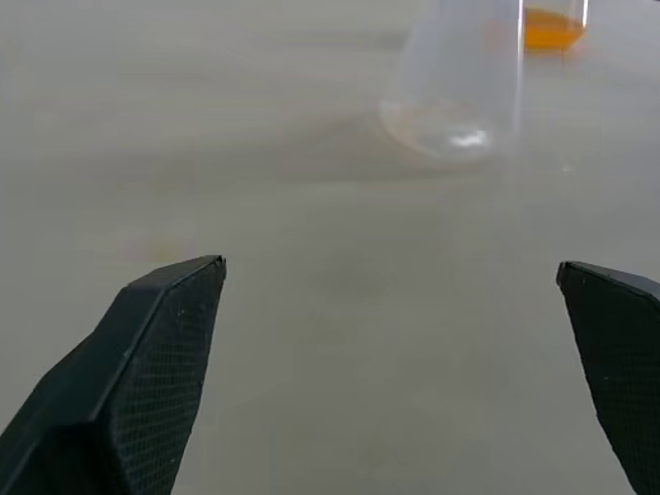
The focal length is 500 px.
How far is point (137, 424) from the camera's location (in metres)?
0.065

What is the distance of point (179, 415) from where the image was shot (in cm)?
7.8

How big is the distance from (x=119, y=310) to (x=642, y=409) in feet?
0.253

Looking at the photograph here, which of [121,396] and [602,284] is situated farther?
[602,284]

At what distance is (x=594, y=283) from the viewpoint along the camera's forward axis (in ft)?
0.286

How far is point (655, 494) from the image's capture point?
0.220 feet

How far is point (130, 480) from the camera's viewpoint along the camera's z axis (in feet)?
0.206

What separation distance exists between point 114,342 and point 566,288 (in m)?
0.082

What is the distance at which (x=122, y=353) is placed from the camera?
0.064 m

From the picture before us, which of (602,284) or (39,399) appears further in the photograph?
(602,284)

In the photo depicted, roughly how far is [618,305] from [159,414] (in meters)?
0.072

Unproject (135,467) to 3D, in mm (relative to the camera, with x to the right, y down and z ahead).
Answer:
(-25, 28, 64)

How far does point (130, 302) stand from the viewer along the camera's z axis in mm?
73

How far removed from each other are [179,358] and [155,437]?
1.2cm

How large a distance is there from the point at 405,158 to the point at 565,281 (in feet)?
0.599

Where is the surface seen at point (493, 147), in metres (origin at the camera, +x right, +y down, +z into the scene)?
(0.093, -0.057, 0.282)

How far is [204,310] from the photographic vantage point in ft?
0.303

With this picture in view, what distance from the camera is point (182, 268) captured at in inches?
3.50

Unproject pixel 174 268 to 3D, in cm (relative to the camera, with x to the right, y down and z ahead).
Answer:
(-2.7, 0.4, 8.9)

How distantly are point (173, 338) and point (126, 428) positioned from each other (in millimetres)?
16
